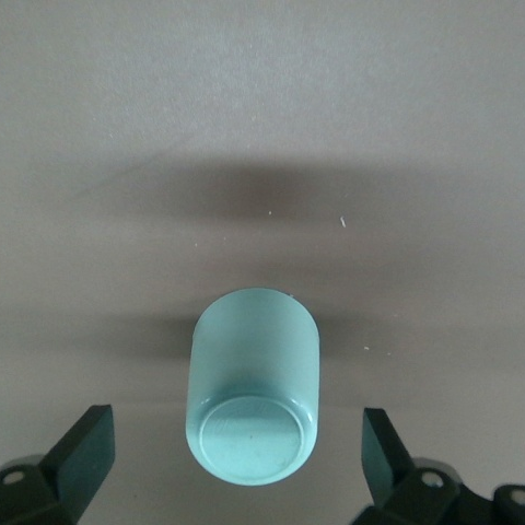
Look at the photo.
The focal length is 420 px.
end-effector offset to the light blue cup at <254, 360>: 0 centimeters right; 2 centimeters up; 2 centimeters forward
